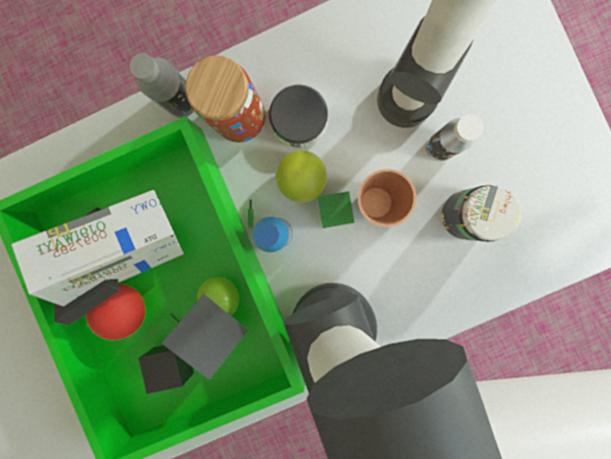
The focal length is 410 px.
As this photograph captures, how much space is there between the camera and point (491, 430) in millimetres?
214

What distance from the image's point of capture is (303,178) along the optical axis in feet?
1.810

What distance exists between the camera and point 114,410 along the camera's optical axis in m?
0.619

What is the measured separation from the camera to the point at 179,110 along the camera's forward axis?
23.40 inches

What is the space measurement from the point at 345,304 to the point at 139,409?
394mm

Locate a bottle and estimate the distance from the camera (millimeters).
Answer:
[161,84], 518 millimeters

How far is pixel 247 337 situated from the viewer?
24.50 inches

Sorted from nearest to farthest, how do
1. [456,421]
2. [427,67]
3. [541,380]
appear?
[456,421] < [541,380] < [427,67]

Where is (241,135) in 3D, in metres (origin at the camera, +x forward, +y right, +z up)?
(0.575, -0.089, 0.131)

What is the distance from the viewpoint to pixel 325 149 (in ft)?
2.024

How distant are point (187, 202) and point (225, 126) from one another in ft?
0.524

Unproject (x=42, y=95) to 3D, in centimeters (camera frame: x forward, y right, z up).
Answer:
(125.6, -79.9, 40.9)

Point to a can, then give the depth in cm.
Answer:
(298, 115), 58.3 cm

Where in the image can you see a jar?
[225,98]

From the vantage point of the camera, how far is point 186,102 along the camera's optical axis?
587mm

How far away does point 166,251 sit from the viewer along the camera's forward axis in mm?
547

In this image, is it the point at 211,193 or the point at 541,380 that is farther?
the point at 211,193

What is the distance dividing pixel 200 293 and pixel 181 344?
0.073 m

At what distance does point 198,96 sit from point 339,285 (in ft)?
1.029

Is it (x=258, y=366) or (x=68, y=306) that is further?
(x=258, y=366)
